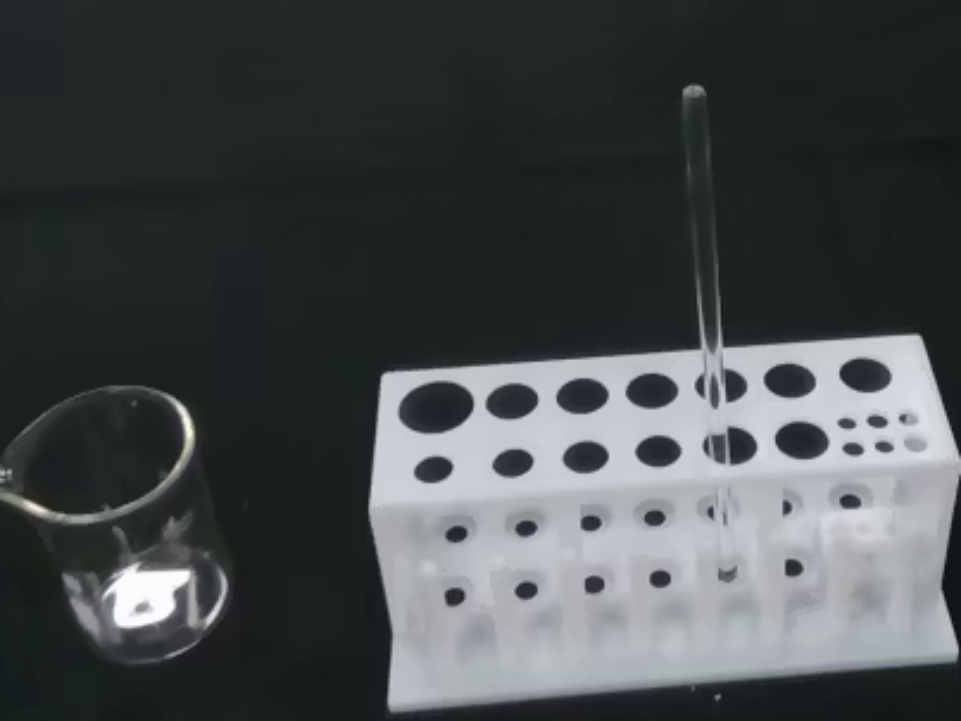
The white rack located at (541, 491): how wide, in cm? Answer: 13.1 centimeters
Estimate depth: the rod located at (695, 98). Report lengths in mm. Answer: 477 millimeters
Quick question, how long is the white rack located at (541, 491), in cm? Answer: 22.6 centimeters
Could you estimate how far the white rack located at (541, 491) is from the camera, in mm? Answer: 553 millimeters
